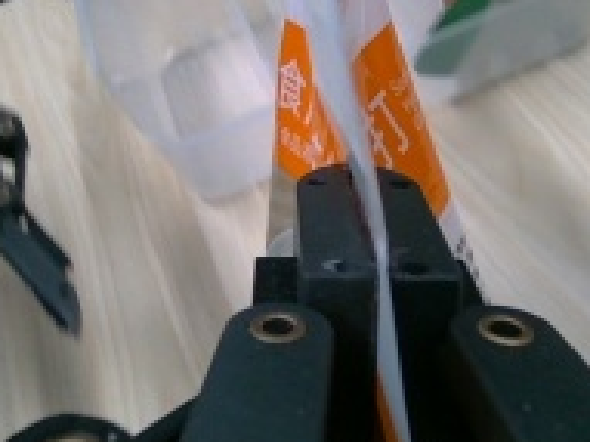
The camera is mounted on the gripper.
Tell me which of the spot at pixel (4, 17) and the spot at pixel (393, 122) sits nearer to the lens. spot at pixel (393, 122)
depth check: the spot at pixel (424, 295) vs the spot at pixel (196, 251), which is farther spot at pixel (196, 251)
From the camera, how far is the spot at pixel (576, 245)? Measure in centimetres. 26.6
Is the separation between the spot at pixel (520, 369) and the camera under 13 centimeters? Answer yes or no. yes
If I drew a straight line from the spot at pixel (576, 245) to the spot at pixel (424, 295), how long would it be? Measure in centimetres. 21.4
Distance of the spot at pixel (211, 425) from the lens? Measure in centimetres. 5.8
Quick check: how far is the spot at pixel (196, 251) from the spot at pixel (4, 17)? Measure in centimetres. 28.4
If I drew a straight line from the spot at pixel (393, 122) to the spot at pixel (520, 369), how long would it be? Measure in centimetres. 6.4
